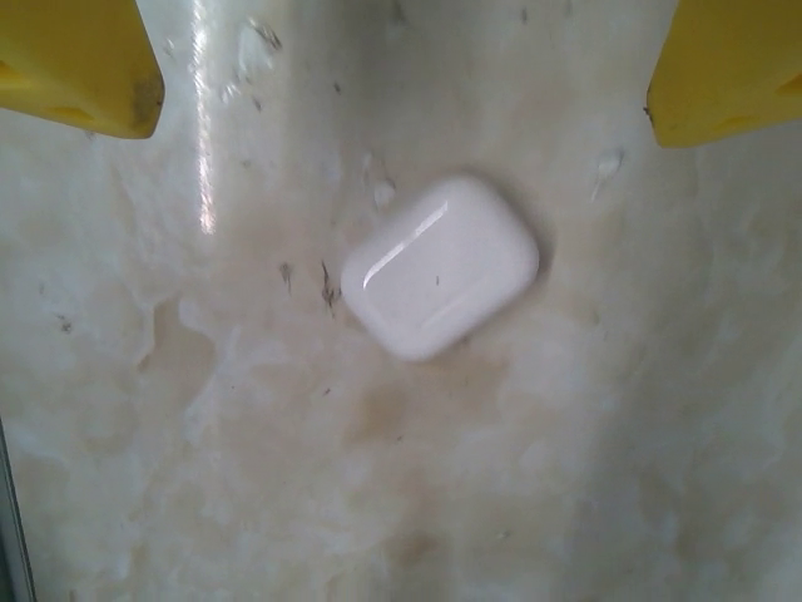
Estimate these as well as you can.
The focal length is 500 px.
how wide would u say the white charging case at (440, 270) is roughly 5.7cm
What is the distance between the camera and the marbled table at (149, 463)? Depth: 20.1cm.
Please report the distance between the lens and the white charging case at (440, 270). 14.8cm.
